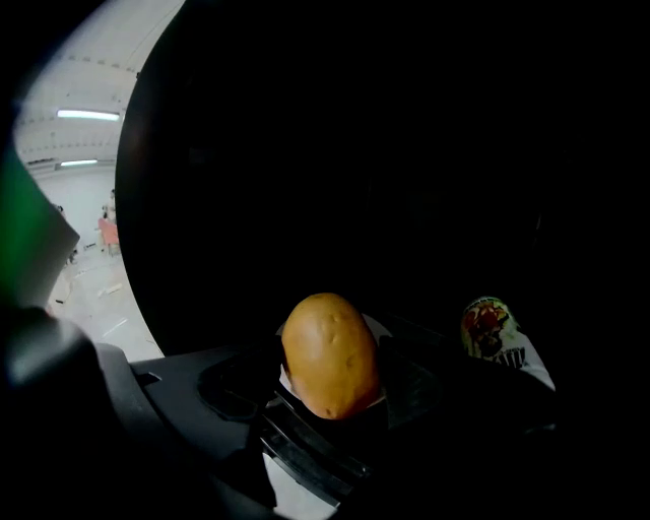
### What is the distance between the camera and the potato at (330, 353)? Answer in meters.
It's about 0.073 meters away.

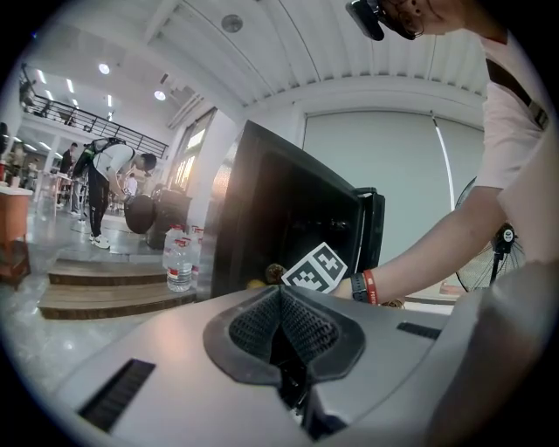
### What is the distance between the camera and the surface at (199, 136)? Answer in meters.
It's about 4.170 meters away.

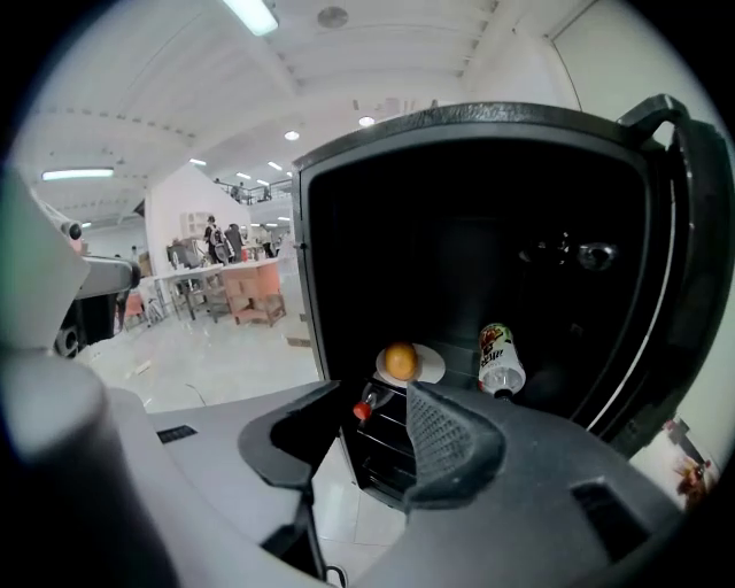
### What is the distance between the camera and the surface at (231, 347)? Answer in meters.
It's about 1.708 meters away.

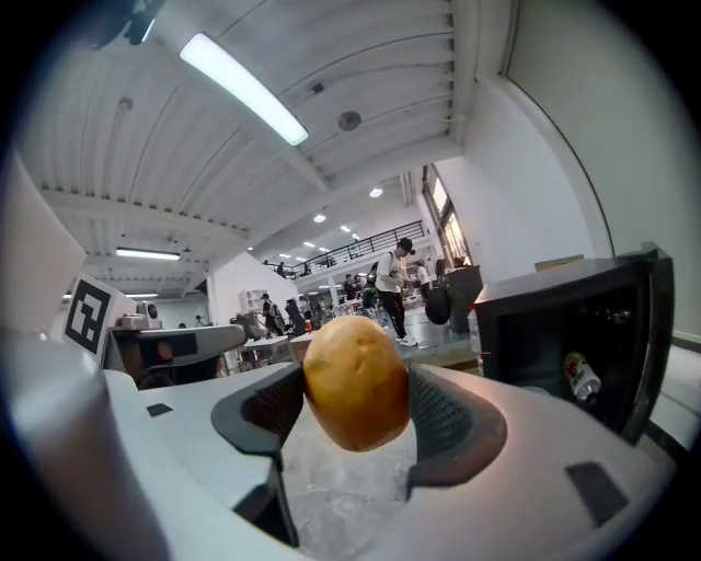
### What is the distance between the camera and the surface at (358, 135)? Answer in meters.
It's about 1.662 meters away.

